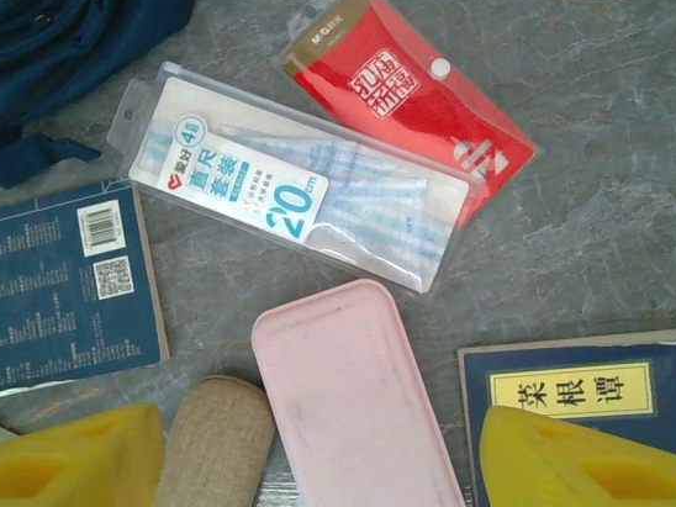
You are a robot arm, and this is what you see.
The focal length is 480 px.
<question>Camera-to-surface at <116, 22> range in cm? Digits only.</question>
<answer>30</answer>
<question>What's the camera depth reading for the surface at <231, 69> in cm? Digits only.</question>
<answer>33</answer>
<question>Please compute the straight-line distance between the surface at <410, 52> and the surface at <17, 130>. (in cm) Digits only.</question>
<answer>28</answer>
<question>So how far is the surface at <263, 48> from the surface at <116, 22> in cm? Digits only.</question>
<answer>10</answer>
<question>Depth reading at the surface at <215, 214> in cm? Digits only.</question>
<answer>32</answer>
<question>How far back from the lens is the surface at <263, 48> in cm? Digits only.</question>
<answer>33</answer>
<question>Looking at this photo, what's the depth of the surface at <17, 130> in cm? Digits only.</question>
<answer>33</answer>
